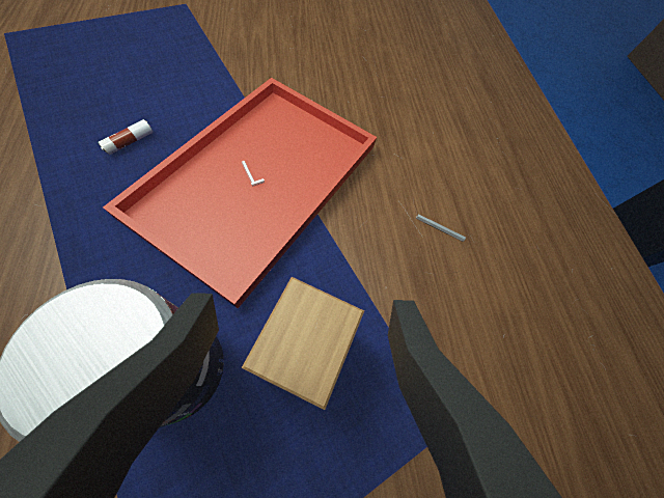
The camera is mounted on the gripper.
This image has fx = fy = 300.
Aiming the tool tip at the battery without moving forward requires 20 cm to the left and 4 cm up.
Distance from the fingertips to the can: 10 cm.
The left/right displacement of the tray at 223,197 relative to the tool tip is 10 cm to the left.
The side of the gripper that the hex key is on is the left.
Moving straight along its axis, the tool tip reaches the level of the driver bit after 19 cm.
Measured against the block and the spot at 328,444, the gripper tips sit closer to the block.
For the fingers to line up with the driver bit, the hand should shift 12 cm to the right.
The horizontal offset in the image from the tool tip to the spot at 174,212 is 14 cm to the left.
